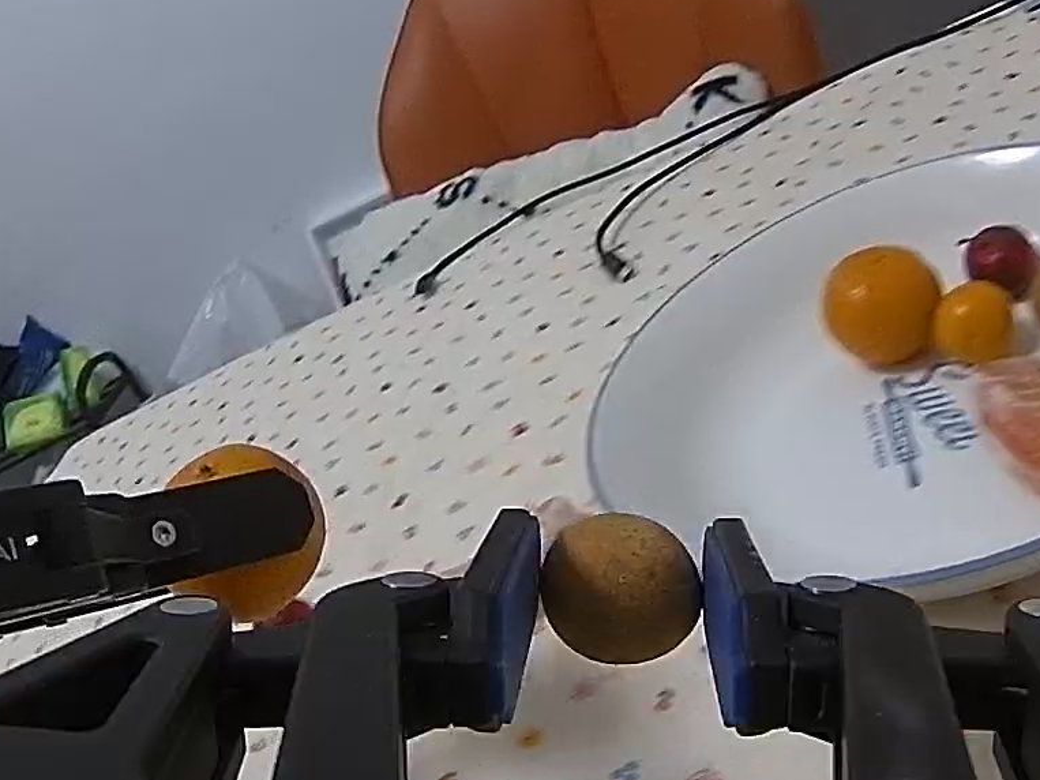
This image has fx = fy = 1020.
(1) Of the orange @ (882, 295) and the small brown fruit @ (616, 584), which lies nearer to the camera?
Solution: the small brown fruit
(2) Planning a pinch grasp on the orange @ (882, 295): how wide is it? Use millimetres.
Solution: about 35 millimetres
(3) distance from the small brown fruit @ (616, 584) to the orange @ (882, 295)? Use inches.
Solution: about 8.1 inches
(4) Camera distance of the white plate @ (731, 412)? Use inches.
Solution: about 13.0 inches
